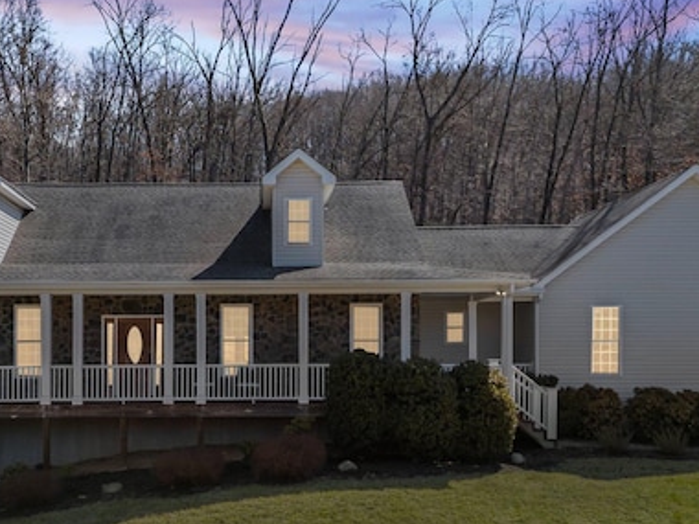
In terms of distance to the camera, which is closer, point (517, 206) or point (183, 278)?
point (183, 278)

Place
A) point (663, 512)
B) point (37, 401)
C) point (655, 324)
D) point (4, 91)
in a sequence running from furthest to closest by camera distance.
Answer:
1. point (4, 91)
2. point (655, 324)
3. point (37, 401)
4. point (663, 512)

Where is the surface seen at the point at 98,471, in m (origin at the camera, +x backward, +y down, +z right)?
(-12.62, 4.39, -5.26)

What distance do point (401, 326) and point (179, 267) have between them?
17.0ft

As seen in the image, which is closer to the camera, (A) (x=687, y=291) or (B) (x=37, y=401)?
(B) (x=37, y=401)

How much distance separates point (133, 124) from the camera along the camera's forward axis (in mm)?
31728

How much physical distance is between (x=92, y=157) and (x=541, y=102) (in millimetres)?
23298

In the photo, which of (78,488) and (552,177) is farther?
(552,177)

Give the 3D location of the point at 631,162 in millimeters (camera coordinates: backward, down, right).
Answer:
(-30298, -4368, 12535)

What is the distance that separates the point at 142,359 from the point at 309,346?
4036mm

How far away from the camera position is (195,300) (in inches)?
575

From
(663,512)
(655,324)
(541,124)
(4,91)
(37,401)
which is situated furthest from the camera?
(541,124)

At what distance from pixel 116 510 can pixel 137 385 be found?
3.61m

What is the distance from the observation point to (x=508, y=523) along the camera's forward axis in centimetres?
953

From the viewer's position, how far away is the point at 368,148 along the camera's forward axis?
3494 centimetres

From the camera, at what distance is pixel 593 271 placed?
16064mm

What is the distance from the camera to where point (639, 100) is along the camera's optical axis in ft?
104

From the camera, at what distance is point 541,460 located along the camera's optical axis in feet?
41.8

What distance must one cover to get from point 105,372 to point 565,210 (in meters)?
25.9

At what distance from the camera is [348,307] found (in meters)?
15.1

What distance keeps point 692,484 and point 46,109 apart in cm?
2898

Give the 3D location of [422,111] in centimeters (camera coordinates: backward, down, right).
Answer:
(-3400, -772, 363)

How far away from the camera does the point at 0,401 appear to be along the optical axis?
503 inches
